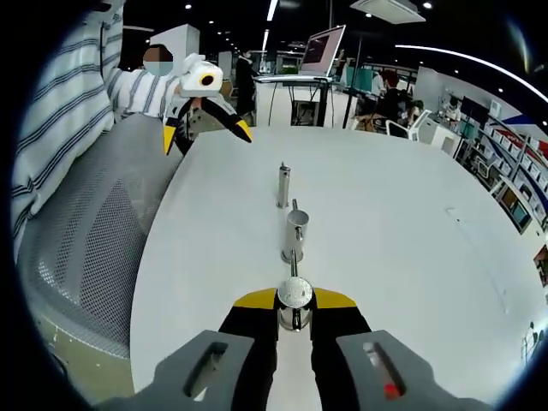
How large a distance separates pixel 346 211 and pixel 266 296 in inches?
7.90

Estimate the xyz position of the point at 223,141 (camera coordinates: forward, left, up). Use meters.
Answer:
(0.443, 0.167, 0.184)

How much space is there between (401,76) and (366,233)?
6.010 m

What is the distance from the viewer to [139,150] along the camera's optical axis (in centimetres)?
26.0

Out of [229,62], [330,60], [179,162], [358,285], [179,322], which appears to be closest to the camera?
[179,322]

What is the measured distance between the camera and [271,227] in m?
0.235

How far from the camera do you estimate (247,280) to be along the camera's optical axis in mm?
178

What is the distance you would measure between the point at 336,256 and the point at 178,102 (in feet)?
1.143

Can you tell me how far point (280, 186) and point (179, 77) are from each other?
290 millimetres

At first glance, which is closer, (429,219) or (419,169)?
(429,219)

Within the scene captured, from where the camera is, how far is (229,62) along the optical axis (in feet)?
11.986

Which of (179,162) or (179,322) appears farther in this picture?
(179,162)

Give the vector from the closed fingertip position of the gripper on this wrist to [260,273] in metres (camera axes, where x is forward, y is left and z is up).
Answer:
(0.060, 0.031, -0.006)

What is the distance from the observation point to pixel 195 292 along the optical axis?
0.526 feet

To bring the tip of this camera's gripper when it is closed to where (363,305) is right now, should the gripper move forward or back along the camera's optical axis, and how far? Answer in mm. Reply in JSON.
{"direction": "forward", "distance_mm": 35}

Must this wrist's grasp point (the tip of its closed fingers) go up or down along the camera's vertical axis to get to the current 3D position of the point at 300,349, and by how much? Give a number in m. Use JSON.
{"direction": "down", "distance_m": 0.063}

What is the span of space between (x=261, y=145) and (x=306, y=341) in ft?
1.354

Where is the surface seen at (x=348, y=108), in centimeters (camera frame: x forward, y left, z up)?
(160.8, -65.1, 106.5)

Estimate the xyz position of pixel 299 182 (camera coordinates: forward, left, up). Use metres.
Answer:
(0.313, -0.024, 0.048)

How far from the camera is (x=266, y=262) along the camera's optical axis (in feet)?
0.643

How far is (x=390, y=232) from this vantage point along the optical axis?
9.38 inches

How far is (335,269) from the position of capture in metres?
0.194

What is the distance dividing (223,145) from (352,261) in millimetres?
391

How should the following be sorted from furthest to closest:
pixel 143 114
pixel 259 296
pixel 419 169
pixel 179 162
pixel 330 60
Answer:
pixel 330 60 > pixel 419 169 > pixel 179 162 > pixel 143 114 > pixel 259 296

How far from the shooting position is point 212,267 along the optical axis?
18.5 centimetres

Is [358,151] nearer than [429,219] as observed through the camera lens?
No

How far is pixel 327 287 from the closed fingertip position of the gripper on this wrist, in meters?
0.068
